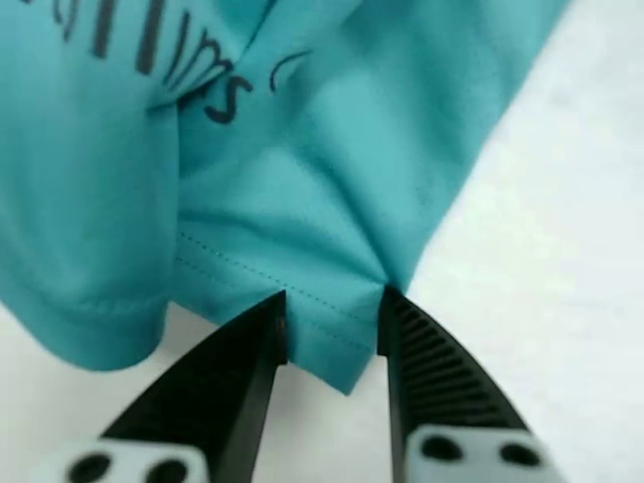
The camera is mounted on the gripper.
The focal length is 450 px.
In terms of distance to the camera, between the surface at [108, 291] and the surface at [522, 281] the larger belongs to the surface at [522, 281].
The distance from the camera to the teal shirt at [302, 181] comes out to 5 inches.
The surface at [33, 462] is at a depth of 7 inches.
From the viewpoint of this photo, the surface at [407, 335] is 4 inches away.
The distance from the camera to the surface at [350, 370] comes out to 6 inches.
Relative to the camera, the surface at [416, 299] sits at a depth of 5 inches.
The distance from the surface at [108, 291] to the surface at [565, 344] is 5 inches.
In this image, the depth of the surface at [565, 344] is roughly 5 inches.
